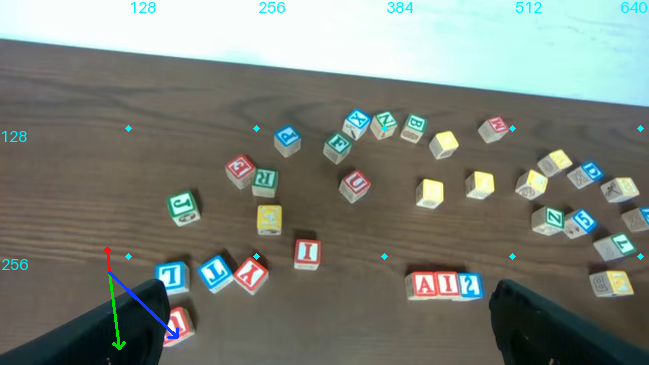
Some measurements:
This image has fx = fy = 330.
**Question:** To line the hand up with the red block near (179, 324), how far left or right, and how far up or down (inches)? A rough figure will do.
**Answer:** left by 6 inches and down by 9 inches

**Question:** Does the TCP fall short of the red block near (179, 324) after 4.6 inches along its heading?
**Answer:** yes

